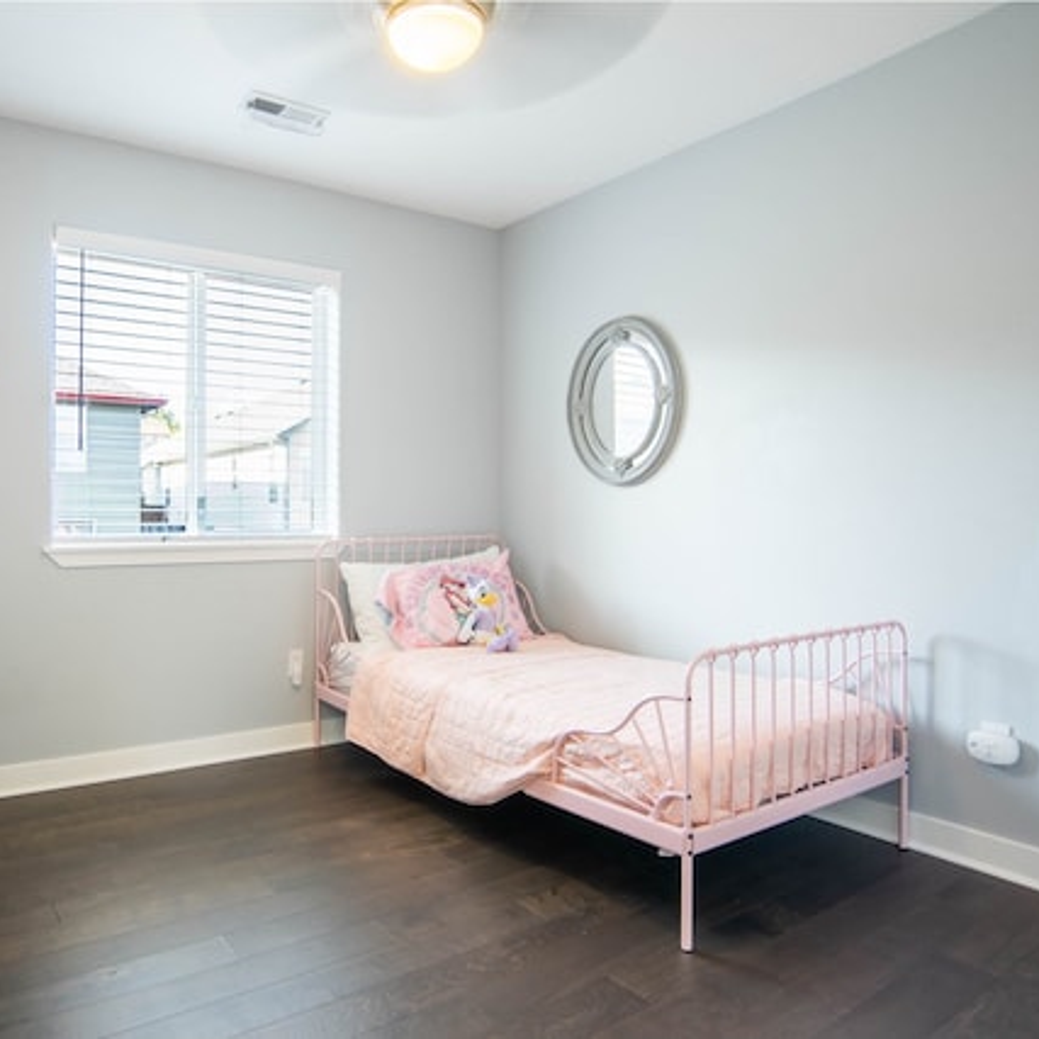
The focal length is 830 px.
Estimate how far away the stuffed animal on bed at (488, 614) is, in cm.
347.1
